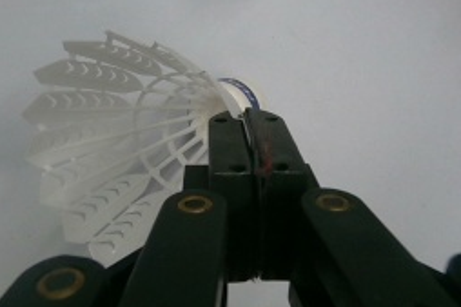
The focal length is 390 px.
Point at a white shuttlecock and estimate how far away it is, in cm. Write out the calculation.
Pixel: (109, 144)
Edge pixels: (60, 209), (165, 46)
Size in the image = √((165 - 60)² + (209 - 46)²) = 194 px
Physical size ≈ 6.5 cm
Depth = focal length · physical size / size in the image = 390 · 6.5 / 194 = 13.1 cm
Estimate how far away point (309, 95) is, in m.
0.174
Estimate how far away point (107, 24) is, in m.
0.151
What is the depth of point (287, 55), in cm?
17.3
